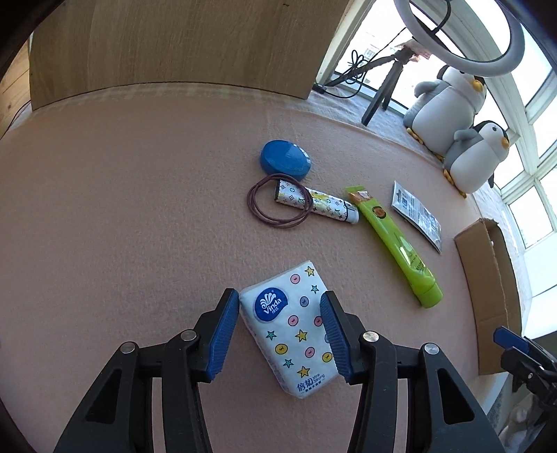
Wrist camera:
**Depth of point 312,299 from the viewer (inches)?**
Around 4.9in.

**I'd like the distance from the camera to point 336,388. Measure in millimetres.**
Its depth is about 129mm.

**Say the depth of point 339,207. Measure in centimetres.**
Roughly 19.1cm from the viewpoint.

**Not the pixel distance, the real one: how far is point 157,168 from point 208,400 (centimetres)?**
Approximately 18.7cm.

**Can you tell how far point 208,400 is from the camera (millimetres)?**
Somewhere near 102mm.

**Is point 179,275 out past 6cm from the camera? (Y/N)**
Y

